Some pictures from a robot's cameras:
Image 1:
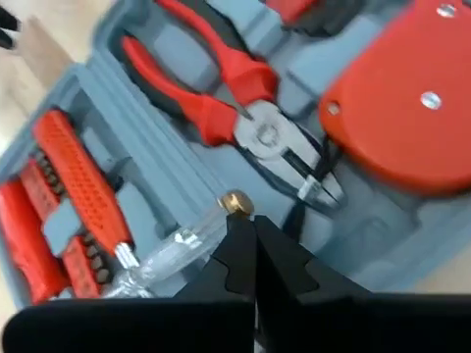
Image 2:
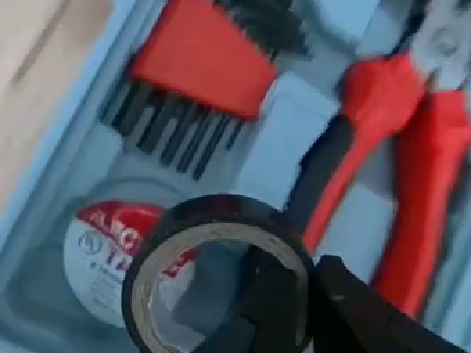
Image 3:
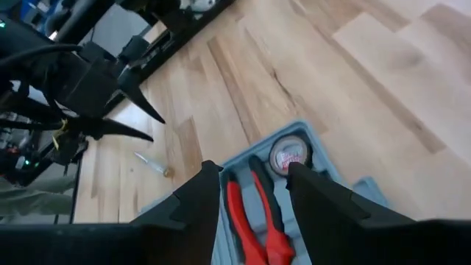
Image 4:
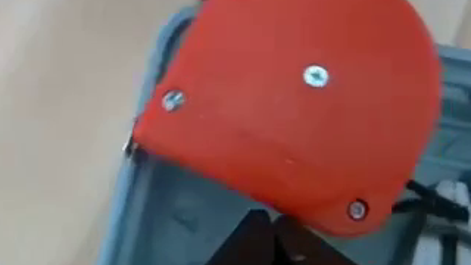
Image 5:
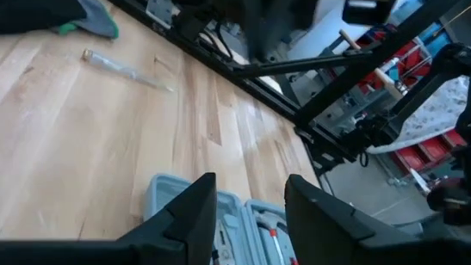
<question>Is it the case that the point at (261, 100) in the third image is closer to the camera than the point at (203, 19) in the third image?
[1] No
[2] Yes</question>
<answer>[2] Yes</answer>
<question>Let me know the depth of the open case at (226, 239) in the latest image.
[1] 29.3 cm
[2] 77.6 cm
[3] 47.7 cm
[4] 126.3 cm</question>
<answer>[1] 29.3 cm</answer>
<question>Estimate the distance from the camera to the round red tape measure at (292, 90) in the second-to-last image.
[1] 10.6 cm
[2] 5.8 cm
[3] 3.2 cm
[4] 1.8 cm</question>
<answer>[1] 10.6 cm</answer>
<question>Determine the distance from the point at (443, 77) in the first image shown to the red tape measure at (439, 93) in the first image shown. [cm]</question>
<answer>0.5 cm</answer>
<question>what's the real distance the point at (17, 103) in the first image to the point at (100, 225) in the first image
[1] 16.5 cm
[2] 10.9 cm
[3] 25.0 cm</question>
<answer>[1] 16.5 cm</answer>
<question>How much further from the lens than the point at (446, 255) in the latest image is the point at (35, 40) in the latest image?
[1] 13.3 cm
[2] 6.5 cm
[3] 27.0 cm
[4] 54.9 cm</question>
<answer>[3] 27.0 cm</answer>
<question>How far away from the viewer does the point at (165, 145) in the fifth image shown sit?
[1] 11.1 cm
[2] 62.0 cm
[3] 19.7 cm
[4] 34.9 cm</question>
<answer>[4] 34.9 cm</answer>
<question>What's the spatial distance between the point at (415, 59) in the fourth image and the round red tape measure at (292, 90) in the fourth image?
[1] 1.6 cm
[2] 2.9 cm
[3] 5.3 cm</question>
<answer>[2] 2.9 cm</answer>
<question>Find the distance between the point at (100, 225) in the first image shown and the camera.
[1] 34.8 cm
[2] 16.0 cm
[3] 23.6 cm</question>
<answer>[2] 16.0 cm</answer>
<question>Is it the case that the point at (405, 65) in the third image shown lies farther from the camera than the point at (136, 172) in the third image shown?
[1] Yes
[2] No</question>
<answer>[2] No</answer>
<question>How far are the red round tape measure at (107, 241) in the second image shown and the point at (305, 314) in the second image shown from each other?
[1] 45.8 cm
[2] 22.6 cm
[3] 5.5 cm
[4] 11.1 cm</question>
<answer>[3] 5.5 cm</answer>
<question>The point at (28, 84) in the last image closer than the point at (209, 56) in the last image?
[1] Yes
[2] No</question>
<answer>[1] Yes</answer>
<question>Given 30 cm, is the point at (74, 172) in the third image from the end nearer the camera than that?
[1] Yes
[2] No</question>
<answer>[2] No</answer>
